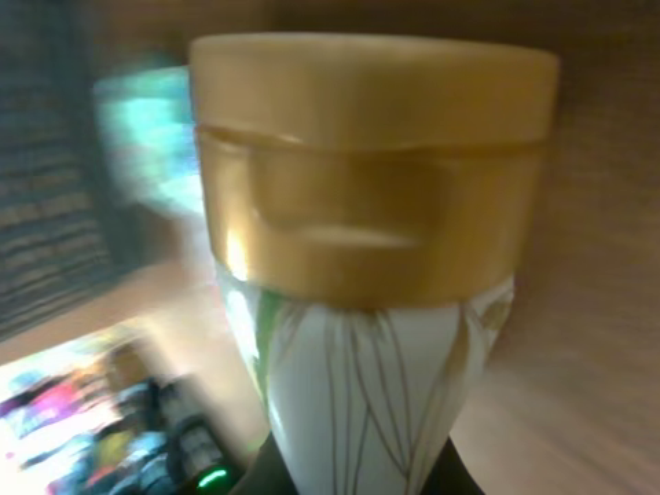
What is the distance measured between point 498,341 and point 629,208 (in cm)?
7.2

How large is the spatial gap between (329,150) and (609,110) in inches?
2.95

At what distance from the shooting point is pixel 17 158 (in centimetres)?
45.5

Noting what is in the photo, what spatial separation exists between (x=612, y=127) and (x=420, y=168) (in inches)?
2.00

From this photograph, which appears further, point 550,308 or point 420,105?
point 550,308

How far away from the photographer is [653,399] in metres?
0.12

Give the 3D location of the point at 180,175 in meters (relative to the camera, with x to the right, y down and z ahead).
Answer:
(-0.079, -0.038, 0.240)

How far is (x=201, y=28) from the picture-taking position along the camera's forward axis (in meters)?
0.28

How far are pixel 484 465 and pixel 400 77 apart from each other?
171 mm

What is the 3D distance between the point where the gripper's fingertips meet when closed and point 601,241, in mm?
86

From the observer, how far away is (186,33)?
0.31 meters

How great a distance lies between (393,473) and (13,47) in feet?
1.74

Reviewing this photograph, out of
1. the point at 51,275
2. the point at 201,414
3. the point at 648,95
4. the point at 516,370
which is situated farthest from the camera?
the point at 201,414

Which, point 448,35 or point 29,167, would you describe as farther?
point 29,167

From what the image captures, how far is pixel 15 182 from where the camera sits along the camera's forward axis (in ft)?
1.51

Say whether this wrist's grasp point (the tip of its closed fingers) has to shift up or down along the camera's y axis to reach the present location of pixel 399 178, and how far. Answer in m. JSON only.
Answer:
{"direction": "up", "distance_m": 0.054}

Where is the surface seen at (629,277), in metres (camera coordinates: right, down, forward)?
(0.084, 0.008, 0.120)

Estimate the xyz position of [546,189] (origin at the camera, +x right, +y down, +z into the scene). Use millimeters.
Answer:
(66, -18, 132)

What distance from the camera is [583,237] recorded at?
0.13m

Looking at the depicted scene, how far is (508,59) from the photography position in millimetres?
119

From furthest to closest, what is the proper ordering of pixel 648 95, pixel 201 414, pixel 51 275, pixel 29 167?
pixel 201 414 → pixel 51 275 → pixel 29 167 → pixel 648 95

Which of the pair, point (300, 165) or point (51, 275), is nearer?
point (300, 165)

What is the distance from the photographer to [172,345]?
710 mm

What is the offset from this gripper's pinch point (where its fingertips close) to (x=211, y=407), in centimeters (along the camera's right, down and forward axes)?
(-16.8, 18.6, 52.8)

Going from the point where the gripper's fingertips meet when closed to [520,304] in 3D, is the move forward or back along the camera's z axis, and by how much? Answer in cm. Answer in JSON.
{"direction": "forward", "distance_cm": 5.9}

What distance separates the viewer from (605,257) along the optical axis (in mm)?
124
